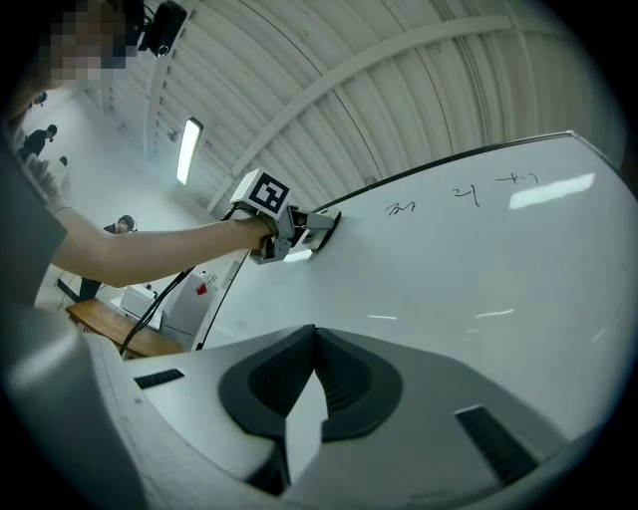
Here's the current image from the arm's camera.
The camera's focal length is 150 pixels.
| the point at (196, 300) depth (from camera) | 1.7 meters. |
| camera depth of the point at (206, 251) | 0.2 meters. |
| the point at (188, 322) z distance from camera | 1.6 meters. |
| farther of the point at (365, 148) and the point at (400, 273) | The point at (365, 148). |
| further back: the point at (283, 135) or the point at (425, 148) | The point at (283, 135). |
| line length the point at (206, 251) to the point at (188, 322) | 2.3 meters. |
